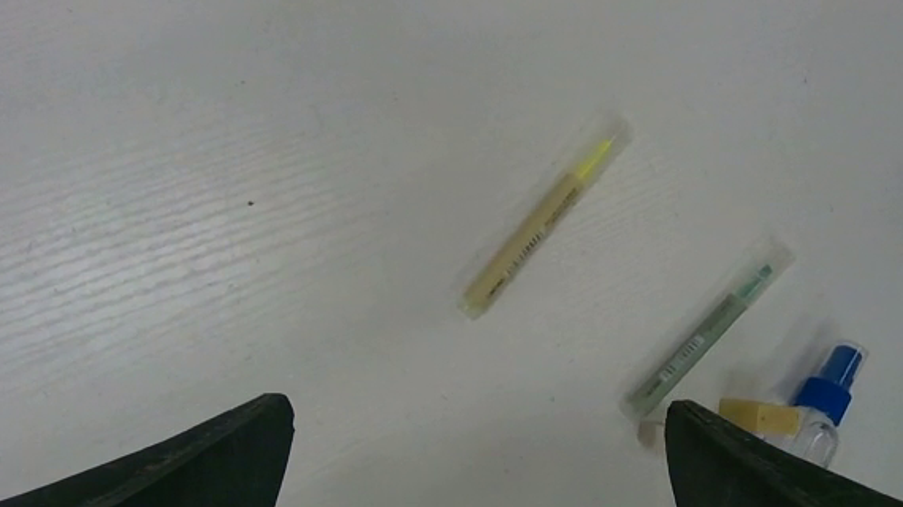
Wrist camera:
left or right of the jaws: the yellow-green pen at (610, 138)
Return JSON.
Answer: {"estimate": "right"}
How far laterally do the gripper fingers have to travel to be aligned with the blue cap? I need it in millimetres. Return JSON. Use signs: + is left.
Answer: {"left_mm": -164}
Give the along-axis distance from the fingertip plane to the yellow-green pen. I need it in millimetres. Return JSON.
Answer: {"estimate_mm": 183}
